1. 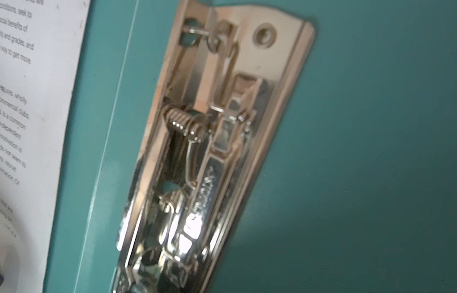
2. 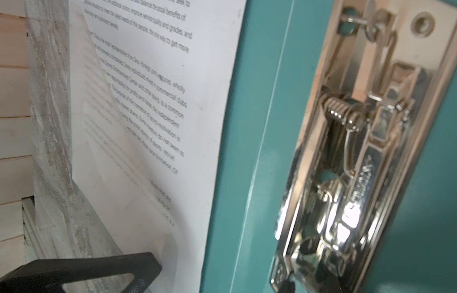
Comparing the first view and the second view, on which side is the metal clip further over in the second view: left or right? right
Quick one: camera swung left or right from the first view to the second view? left
